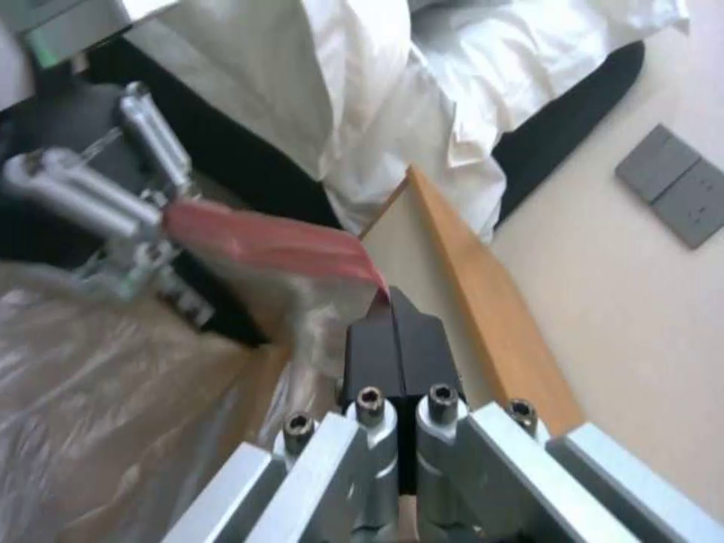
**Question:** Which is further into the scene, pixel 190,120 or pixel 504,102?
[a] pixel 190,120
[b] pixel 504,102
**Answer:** b

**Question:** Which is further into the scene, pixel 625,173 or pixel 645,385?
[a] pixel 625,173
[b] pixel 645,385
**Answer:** a

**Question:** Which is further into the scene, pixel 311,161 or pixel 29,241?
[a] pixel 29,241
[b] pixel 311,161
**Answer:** b

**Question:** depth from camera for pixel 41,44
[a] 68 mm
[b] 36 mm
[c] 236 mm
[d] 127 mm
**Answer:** d

